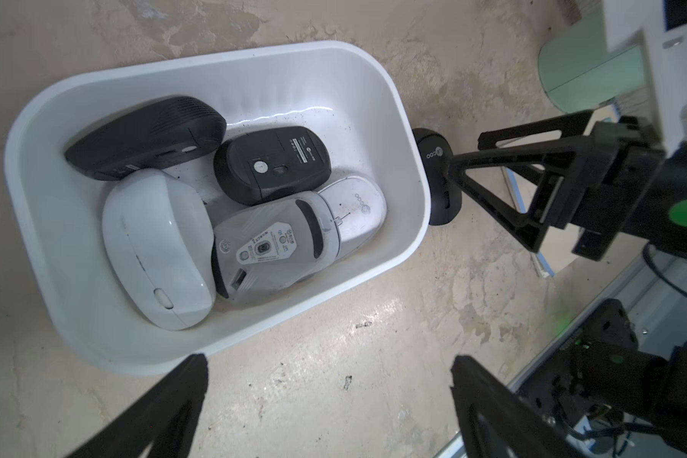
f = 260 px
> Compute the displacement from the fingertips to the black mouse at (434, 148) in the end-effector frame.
right by 102 mm, up by 34 mm, forward by 196 mm
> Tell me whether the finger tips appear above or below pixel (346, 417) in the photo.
above
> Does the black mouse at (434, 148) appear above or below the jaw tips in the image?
above
